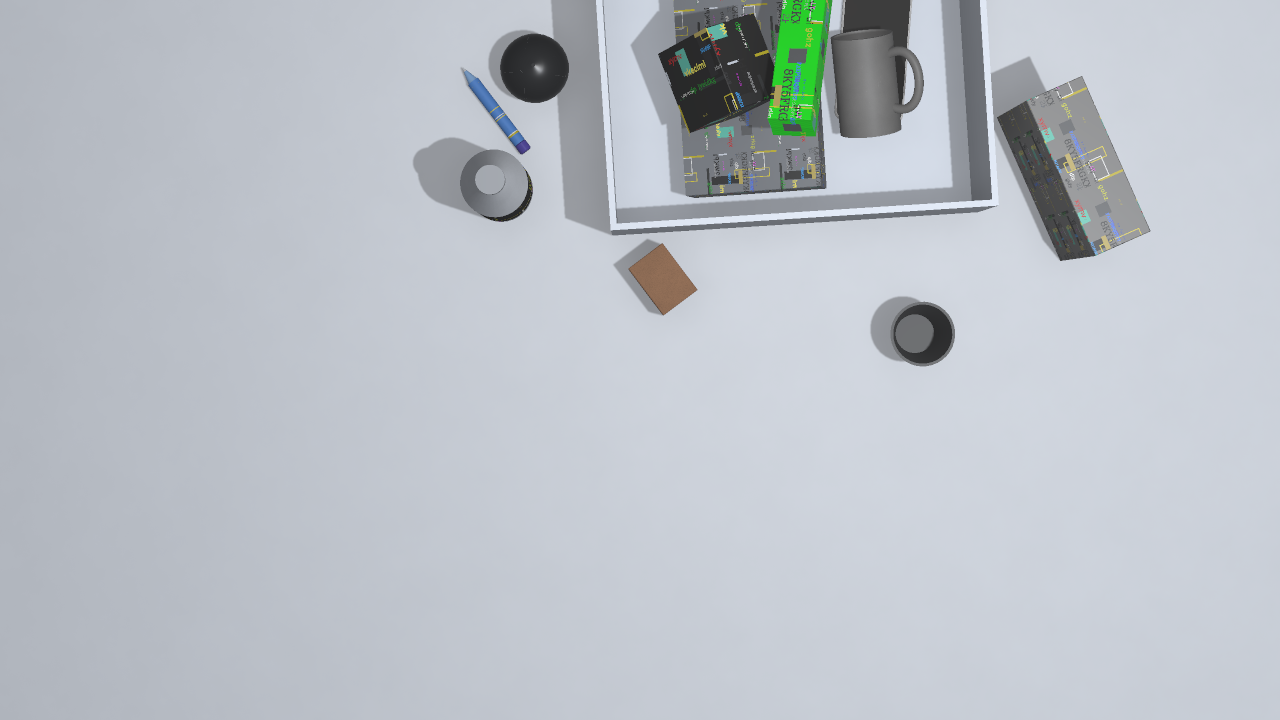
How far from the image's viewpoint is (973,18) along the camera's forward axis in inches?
110.21

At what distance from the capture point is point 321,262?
2.915 meters

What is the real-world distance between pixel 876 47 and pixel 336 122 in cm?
59.3

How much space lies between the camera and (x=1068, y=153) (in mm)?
2689

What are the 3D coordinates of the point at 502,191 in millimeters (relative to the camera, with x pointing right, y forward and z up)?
(-140, 2724, 172)

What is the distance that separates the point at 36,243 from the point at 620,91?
0.659 m

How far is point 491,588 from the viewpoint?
2920mm

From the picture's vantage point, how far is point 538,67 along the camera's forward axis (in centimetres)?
283.8

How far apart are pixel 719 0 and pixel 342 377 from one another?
579 millimetres

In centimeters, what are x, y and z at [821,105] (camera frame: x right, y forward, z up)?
(19.6, 288.5, 27.5)

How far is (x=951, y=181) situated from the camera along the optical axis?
2.911 m

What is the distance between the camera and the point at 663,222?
274.4 cm

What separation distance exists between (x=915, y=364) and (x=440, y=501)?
539 millimetres

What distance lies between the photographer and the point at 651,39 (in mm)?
2908
